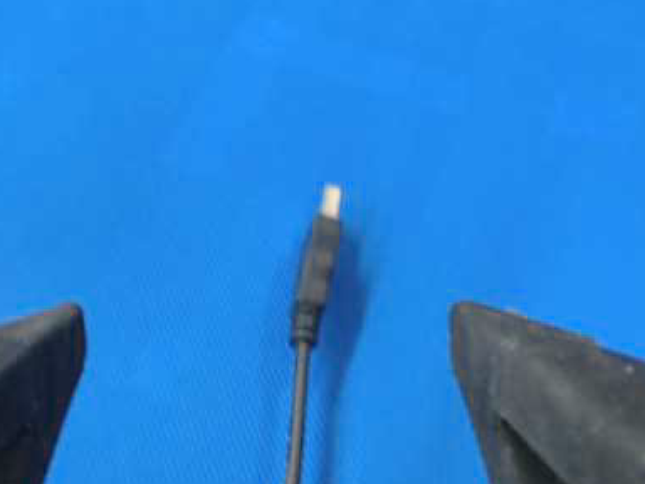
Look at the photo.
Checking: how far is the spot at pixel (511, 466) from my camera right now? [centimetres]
13.2 centimetres
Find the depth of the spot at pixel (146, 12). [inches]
13.2 inches
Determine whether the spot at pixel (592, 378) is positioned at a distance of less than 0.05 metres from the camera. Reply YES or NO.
NO
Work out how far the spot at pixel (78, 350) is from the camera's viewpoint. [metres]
0.150 metres
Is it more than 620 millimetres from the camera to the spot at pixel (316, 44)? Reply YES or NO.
NO
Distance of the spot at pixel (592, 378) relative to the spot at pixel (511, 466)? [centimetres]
2.2 centimetres
